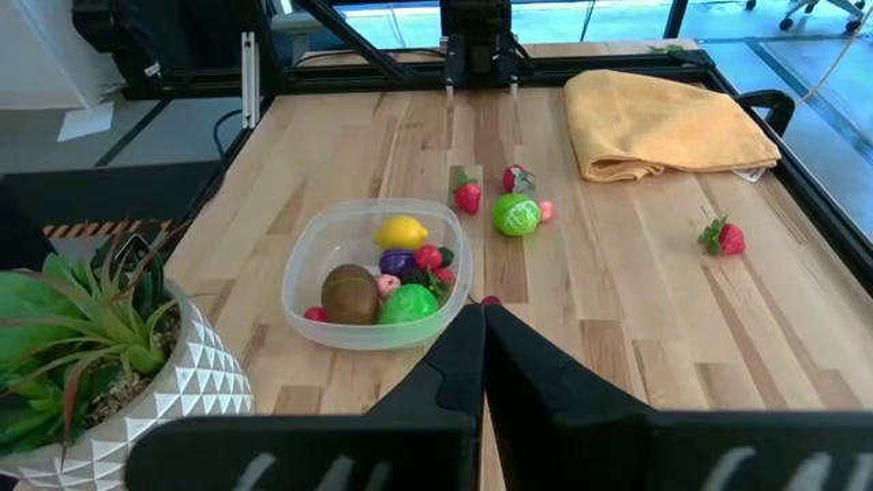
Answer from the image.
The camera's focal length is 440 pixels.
- the green ball at pixel x=516, y=209 physical width (inches): 1.9
- point-to-point distance the yellow cloth at pixel x=652, y=123–the strawberry at pixel x=723, y=240 (inches): 7.8
- depth to the small red ball at pixel x=314, y=314 (inches): 15.9
